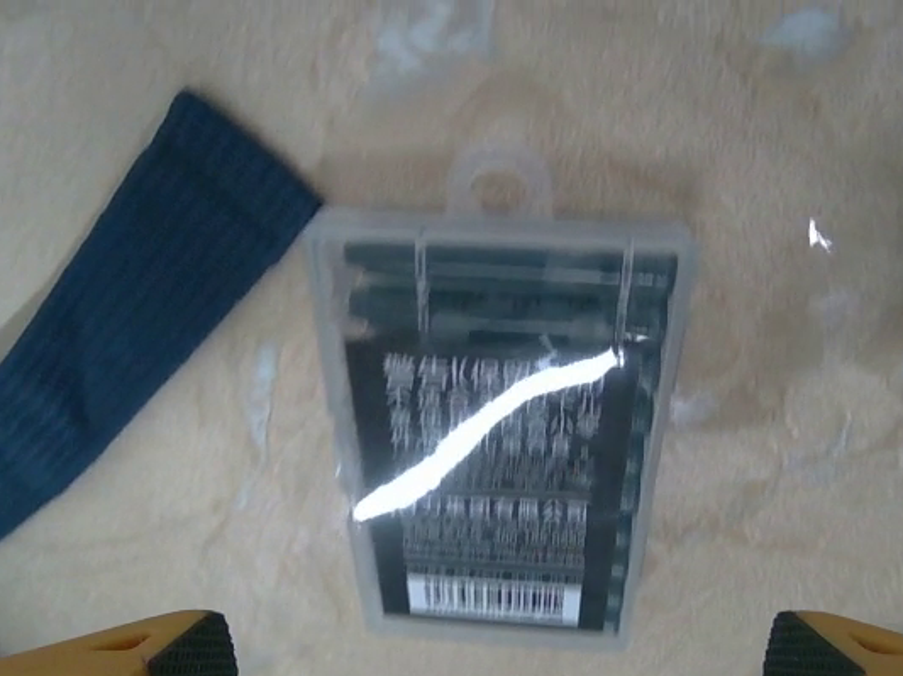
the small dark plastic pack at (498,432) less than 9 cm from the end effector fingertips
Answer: yes
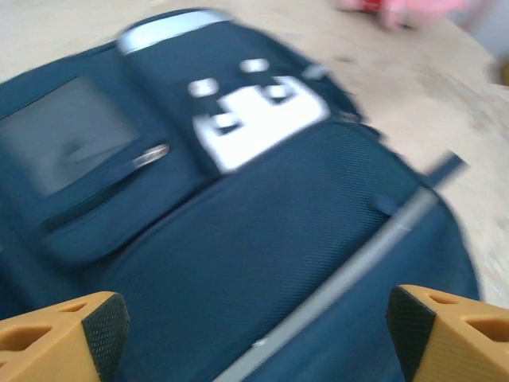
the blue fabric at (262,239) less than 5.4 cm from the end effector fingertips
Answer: no
